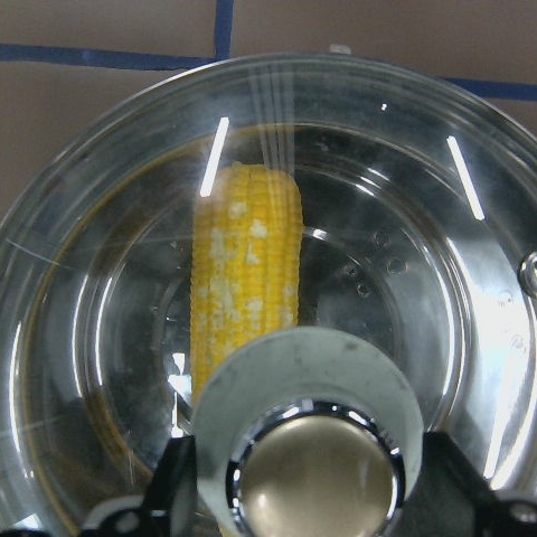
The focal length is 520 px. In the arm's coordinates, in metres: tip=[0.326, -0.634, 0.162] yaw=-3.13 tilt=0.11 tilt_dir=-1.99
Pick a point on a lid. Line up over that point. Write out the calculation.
Lid: pixel (453, 248)
Where the gripper would land: (306, 455)
Error right in the image ~ 0.078 m
Error up in the image ~ 0.064 m
Image right, in the arm's axes = (cos(yaw), sin(yaw)) = (cos(-3.13), sin(-3.13)) = (-1.000, -0.012)
Image up, in the arm's axes = (-sin(yaw), cos(yaw)) = (0.012, -1.000)
Move = error right * image right + error up * image up = 0.078 * (-1.000, -0.012) + 0.064 * (0.012, -1.000) = (-0.077, -0.065) m
New position = tip + move = (0.326, -0.634) + (-0.077, -0.065) = (0.249, -0.699) m
Distance to move = sqrt((-0.077)**2 + (-0.065)**2) = 0.101 m
Lined up before moving (within 0.02 m)? 0.101 >= 0.02, so no
